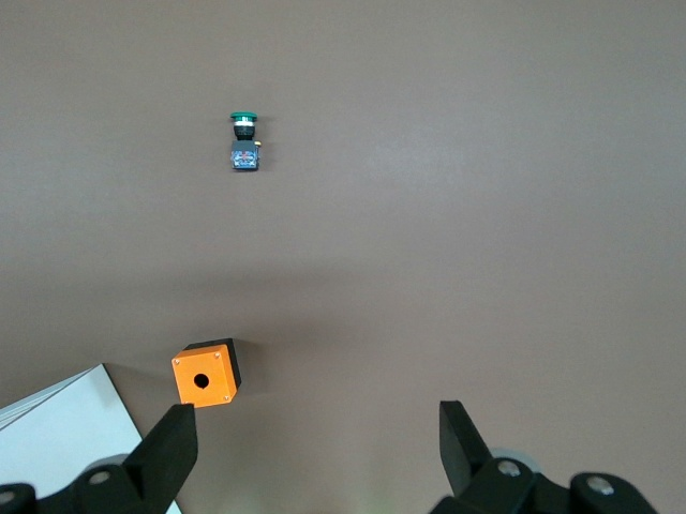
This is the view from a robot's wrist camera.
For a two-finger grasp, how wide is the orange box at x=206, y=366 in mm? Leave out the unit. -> 87
